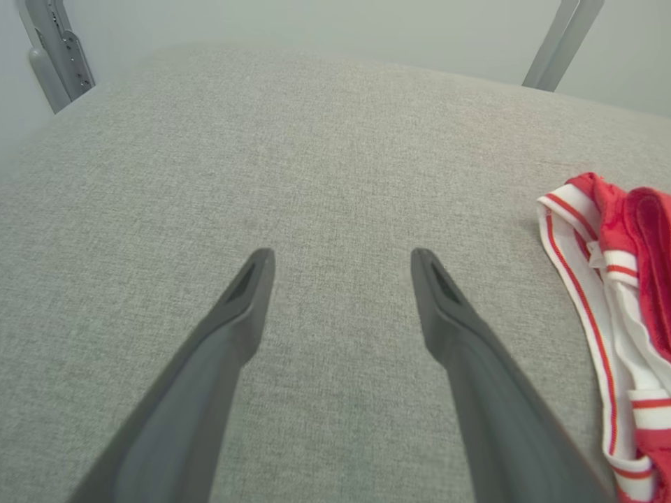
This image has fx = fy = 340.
Input: Does the garment seen at 653,329 appear deeper in the image than the spot at pixel 368,22? Write 1 for yes and 0 for no.
Output: 0
Input: How far is the spot at pixel 42,399 from where the picture was taken? Tell me briefly.
Output: 0.141m or so.
Input: Which is the more distant of the spot at pixel 77,239 and the spot at pixel 159,42? Tell me briefly.
Output: The spot at pixel 159,42.
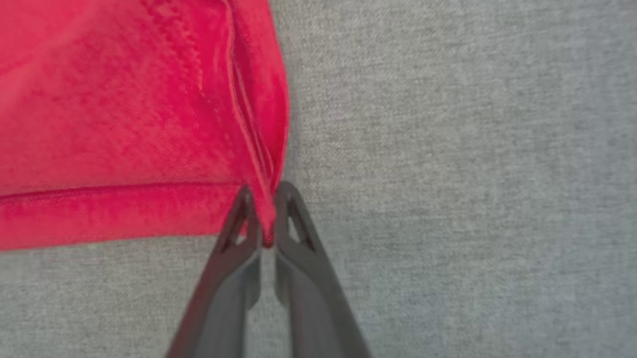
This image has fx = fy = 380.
Input: Does the spot at pixel 478,293 appear deeper in the image than the garment seen at 27,79? Write 1 for yes and 0 for no.
Output: 1
Input: How far is the spot at pixel 507,69 from where the picture was taken? Tell me briefly.
Output: 0.116m or so.
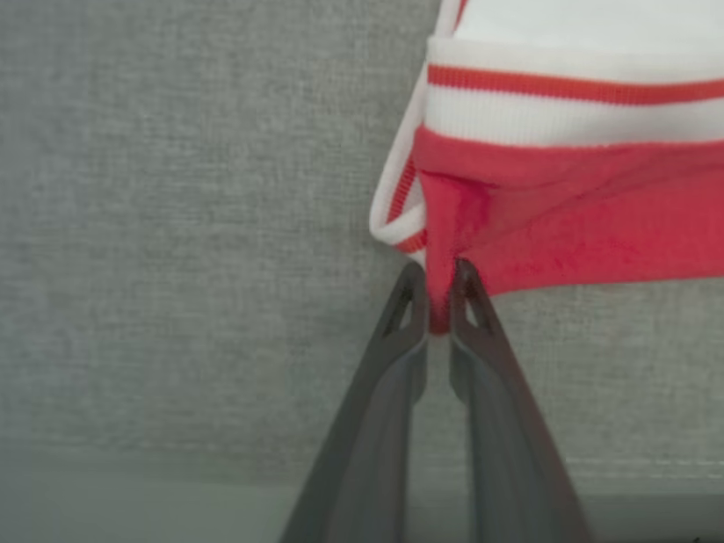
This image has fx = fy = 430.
Input: Does the spot at pixel 443,120 appear deeper in the image than the spot at pixel 77,213? Write 1 for yes and 0 for no.
Output: 0
Input: How far is the spot at pixel 619,166 from where the picture was taken? Tell me briefly.
Output: 0.090m or so.
